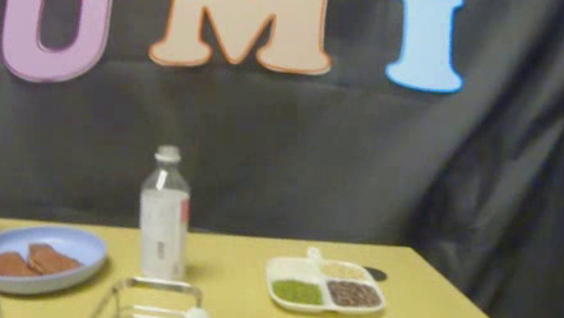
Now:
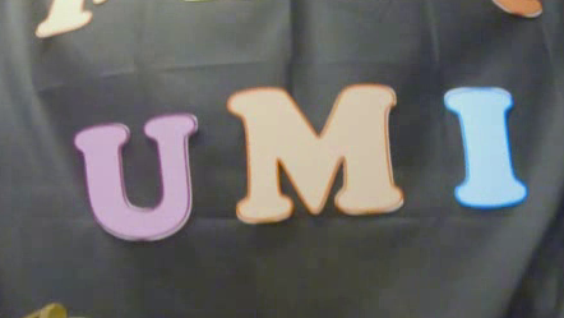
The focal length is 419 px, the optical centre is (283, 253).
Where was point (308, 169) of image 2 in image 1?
[234, 20]
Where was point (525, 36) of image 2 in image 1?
out of view
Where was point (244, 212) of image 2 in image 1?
[157, 54]
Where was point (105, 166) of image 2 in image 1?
[25, 9]
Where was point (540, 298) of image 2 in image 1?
[460, 196]
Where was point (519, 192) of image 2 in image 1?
[454, 83]
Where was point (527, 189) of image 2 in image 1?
[462, 83]
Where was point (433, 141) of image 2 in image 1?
[372, 18]
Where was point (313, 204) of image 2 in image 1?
[232, 55]
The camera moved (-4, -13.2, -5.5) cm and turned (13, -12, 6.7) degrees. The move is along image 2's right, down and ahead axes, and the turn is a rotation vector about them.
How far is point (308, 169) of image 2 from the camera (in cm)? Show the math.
Same point in image 1: (234, 20)
Lens distortion: too large to triangulate
Estimated depth: about 84.5 cm
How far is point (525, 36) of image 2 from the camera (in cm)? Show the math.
Same point in image 1: out of view, so can't triangulate
Estimated depth: about 78.9 cm
